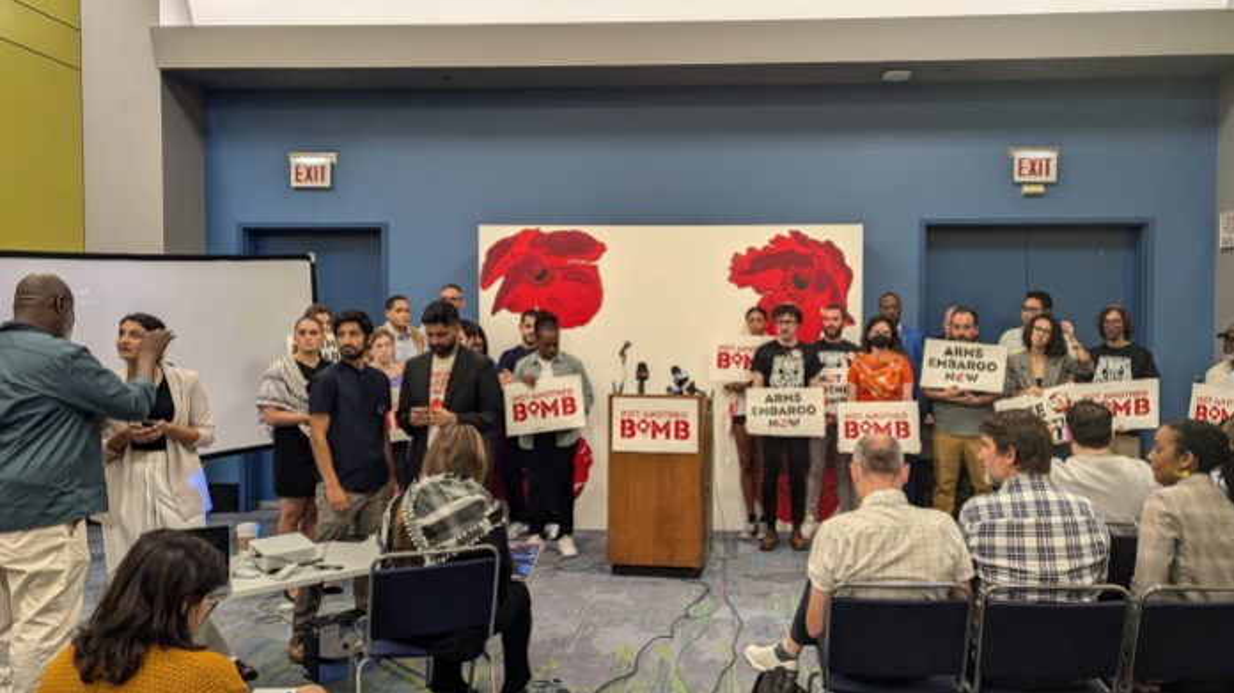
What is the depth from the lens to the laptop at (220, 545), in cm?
320.7
